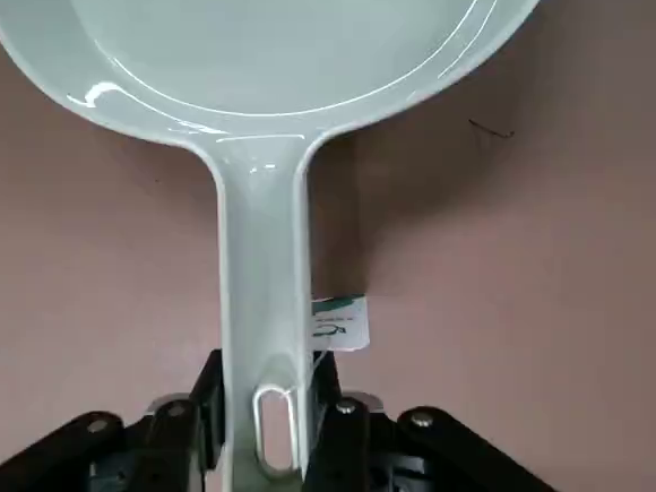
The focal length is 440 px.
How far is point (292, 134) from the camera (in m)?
0.168
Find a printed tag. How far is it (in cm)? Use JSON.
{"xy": [338, 317], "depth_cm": 21.3}
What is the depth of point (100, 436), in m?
0.102
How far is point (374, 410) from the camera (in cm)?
11.5
